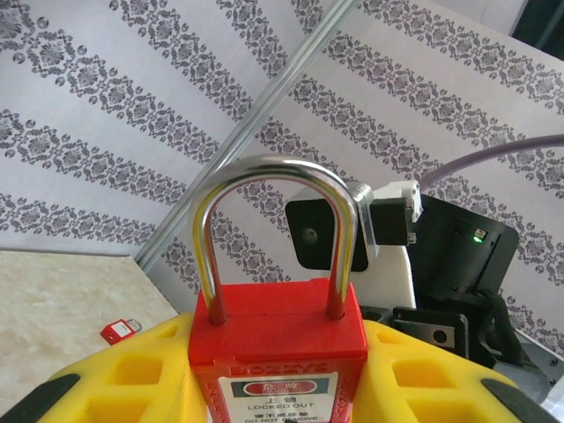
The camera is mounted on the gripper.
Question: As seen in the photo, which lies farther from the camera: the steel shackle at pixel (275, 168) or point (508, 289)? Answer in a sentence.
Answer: Comparing the steel shackle at pixel (275, 168) with point (508, 289), the object at greater depth is point (508, 289).

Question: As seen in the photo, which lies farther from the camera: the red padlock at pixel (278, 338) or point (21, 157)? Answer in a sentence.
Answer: Comparing the red padlock at pixel (278, 338) with point (21, 157), the object at greater depth is point (21, 157).

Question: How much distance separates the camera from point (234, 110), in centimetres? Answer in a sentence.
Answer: Point (234, 110) has a depth from the camera of 83.0 centimetres.

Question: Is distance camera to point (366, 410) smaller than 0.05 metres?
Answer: No.

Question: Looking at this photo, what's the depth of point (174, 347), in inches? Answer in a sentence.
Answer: Point (174, 347) appears at a camera distance of 3.0 inches.

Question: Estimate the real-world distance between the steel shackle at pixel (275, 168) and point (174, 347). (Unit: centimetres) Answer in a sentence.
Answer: The actual distance between the steel shackle at pixel (275, 168) and point (174, 347) is close to 4.6 centimetres.

